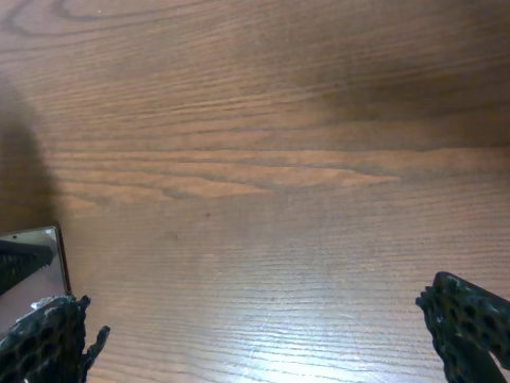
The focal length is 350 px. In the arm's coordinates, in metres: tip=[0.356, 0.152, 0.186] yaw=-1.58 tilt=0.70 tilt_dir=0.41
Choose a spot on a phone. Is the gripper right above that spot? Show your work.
Phone: pixel (46, 283)
Spot straight below the gripper: (322, 280)
Offset right in the image ≈ -0.285 m
Offset up in the image ≈ -0.011 m
Image right, in the arm's axes = (cos(yaw), sin(yaw)) = (cos(-1.58), sin(-1.58)) = (-0.009, -1.000)
Image up, in the arm's axes = (-sin(yaw), cos(yaw)) = (1.000, -0.009)
Move = offset right * image right + offset up * image up = -0.285 * (-0.009, -1.000) + (-0.011) * (1.000, -0.009) = (-0.008, 0.285) m
Target = tip + move = (0.356, 0.152) + (-0.008, 0.285) = (0.348, 0.437) m
Length of the move = sqrt((-0.008)^2 + 0.285^2) = 0.285 m
Lined up (within 0.02 m)? 0.285 >= 0.02, so no
